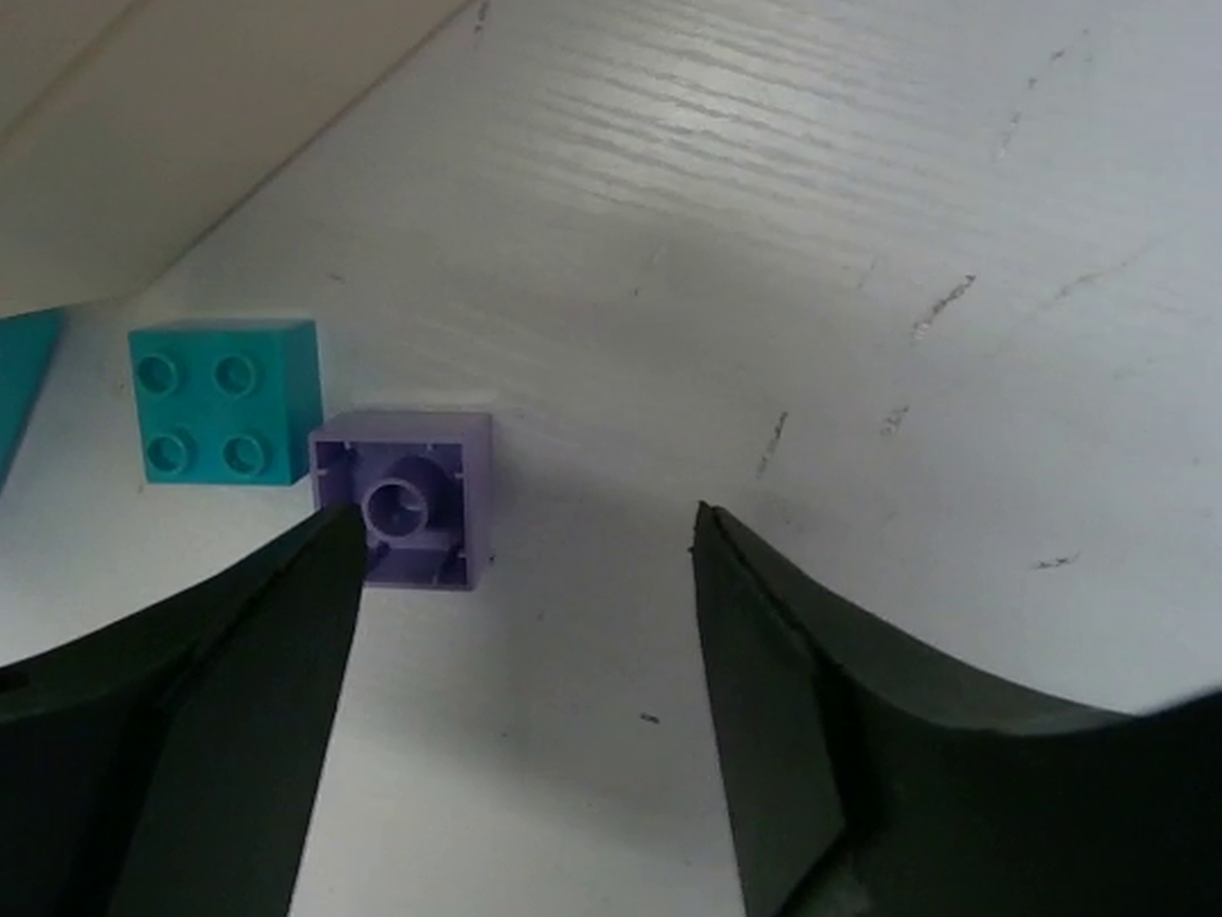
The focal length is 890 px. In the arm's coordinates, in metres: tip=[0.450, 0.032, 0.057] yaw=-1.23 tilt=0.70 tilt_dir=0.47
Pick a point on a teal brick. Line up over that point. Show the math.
Teal brick: at (228, 394)
Where the gripper would land: (556, 465)
Offset right in the picture ≈ -0.061 m
Offset up in the picture ≈ 0.017 m
Picture right, in the arm's axes = (cos(yaw), sin(yaw)) = (cos(-1.23), sin(-1.23)) = (0.334, -0.942)
Picture up, in the arm's axes = (-sin(yaw), cos(yaw)) = (0.942, 0.334)
Move = offset right · picture right + offset up · picture up = -0.061 · (0.334, -0.942) + 0.017 · (0.942, 0.334) = (-0.004, 0.063) m
Goal = tip + move = (0.450, 0.032) + (-0.004, 0.063) = (0.446, 0.095) m
Length of the move = √((-0.004)² + 0.063²) = 0.063 m
Already lined up (within 0.02 m)? 0.063 ≥ 0.02, so no
